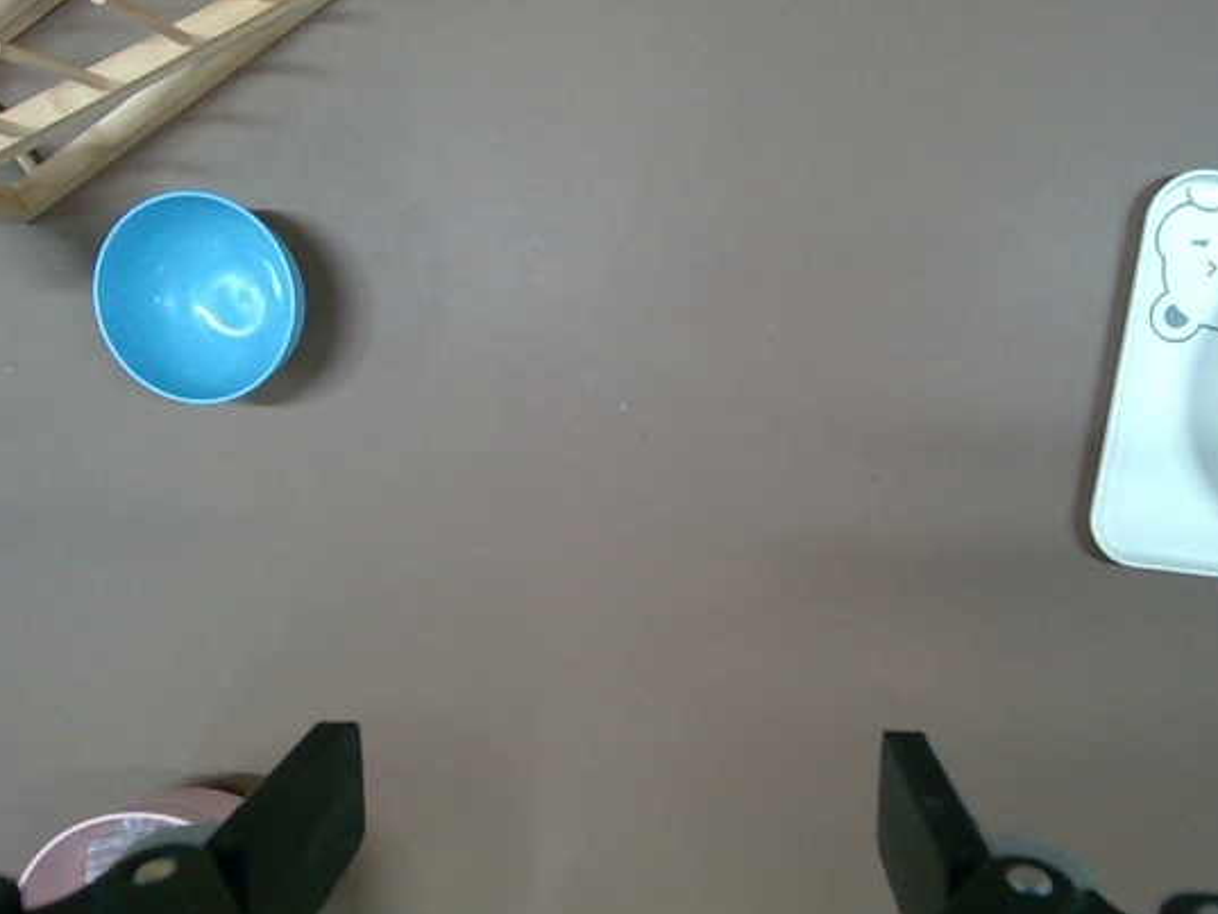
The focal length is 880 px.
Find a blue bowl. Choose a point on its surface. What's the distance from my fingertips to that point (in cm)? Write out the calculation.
Where the fingertips would meet: pixel (623, 775), depth ~ 16.4 cm
Blue bowl: pixel (196, 284), depth ~ 59.7 cm
Forward = object depth - fingertip depth = 59.7 - 16.4 = 43.3 cm
Right of the fingertips ~ -31.9 cm
Down from the fingertips ~ -17.1 cm
Straight-line distance = sqrt(forward**2 + right**2 + down**2) = sqrt(43.3**2 + (-31.9)**2 + (-17.1)**2) = 56.4 cm
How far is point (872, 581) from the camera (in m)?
0.620
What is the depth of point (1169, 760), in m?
0.623
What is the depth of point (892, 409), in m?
0.604
